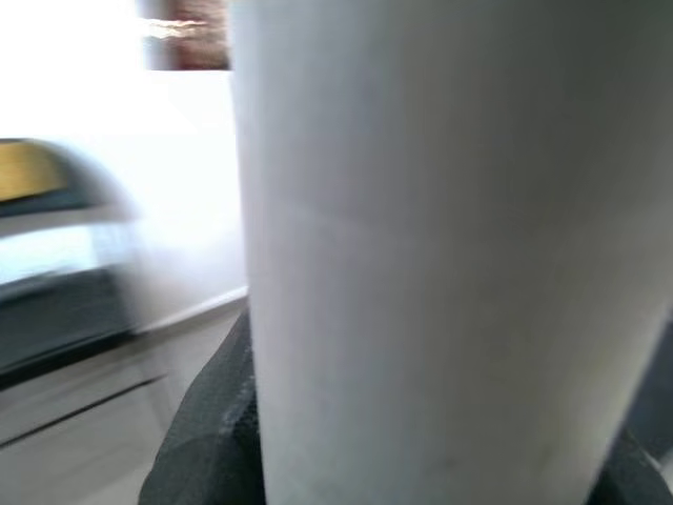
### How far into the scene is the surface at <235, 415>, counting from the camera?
62 mm, roughly.

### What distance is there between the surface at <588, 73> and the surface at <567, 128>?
6 mm or so.

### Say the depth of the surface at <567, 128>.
44 mm.

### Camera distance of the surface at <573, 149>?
I'd say 45 mm.

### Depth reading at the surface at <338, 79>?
It's 47 mm away.

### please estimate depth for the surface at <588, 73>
Close to 43 mm.

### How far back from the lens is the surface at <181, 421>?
I'd estimate 62 mm.

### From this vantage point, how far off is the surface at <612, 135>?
45 mm or so.

